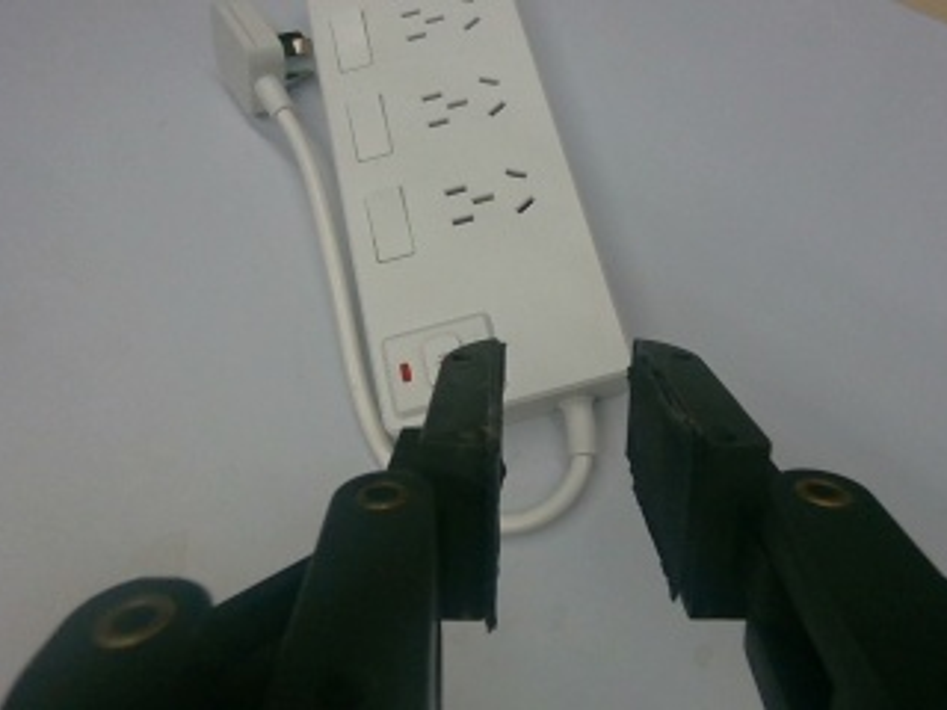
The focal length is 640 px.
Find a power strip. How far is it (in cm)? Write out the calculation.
Pixel: (474, 258)
Edges: (346, 221), (571, 182)
Apparent span = √((571 − 346)² + (221 − 182)²) = 228 px
Actual span ≈ 8.4 cm
Depth = focal length × actual span / apparent span = 640 × 8.4 / 228 = 23.6 cm
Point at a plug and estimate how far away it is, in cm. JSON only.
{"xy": [255, 51], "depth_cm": 25.4}
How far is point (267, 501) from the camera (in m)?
0.233
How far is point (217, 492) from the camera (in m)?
0.236
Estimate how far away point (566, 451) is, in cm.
22.8
